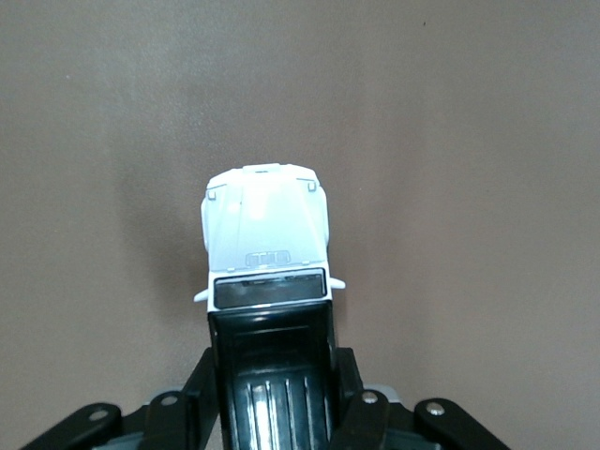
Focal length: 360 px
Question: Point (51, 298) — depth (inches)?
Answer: Approximately 6.3 in.

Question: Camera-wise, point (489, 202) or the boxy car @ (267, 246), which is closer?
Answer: The boxy car @ (267, 246), it seems.

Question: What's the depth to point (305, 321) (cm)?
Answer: 13.1 cm.

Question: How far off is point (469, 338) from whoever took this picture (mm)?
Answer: It's 192 mm away.

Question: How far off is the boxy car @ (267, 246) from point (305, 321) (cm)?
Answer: Somewhere around 3.2 cm.

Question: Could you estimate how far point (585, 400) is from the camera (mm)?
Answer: 205 mm from the camera.

